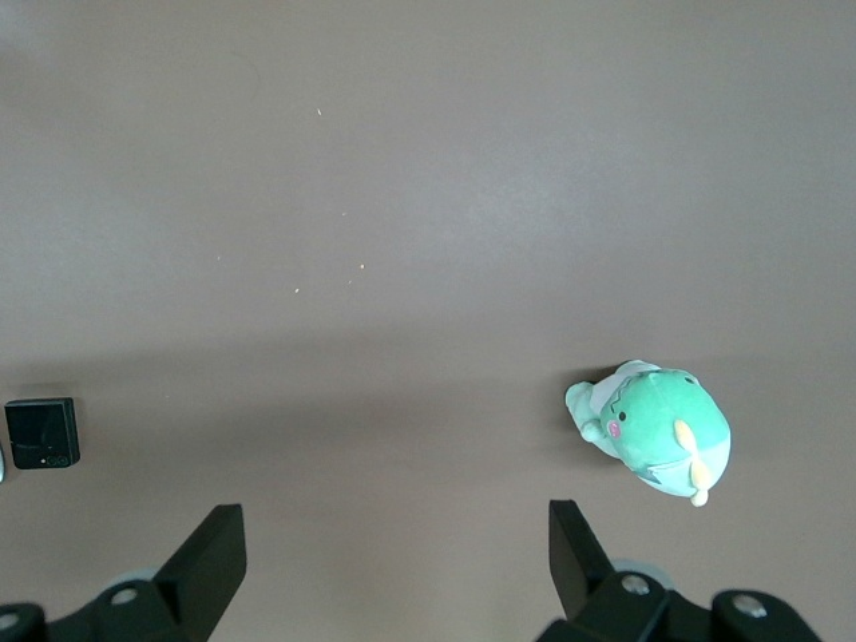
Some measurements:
<question>How broad is the phone?
1: 0.114 meters
2: 0.167 meters
3: 0.078 meters</question>
<answer>3</answer>
<question>how long is the thing, the plush toy
1: 0.242 meters
2: 0.146 meters</question>
<answer>2</answer>
<question>Would you mind estimating how wide the plush toy is?
1: 0.219 meters
2: 0.100 meters
3: 0.045 meters</question>
<answer>2</answer>
<question>Of the plush toy and the phone, which has the smaller depth?
1: the plush toy
2: the phone</question>
<answer>1</answer>
